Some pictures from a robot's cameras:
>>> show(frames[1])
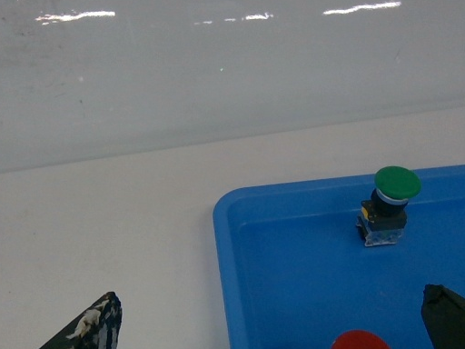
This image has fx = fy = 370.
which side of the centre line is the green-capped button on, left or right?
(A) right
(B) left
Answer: A
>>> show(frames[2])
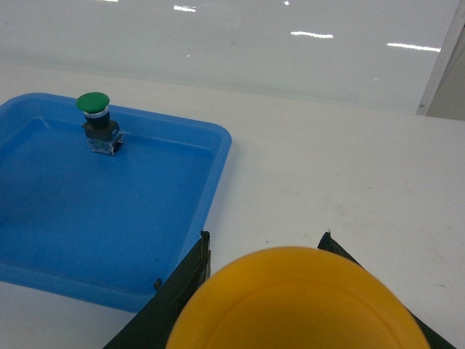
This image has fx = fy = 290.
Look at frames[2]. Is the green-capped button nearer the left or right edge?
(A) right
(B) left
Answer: B
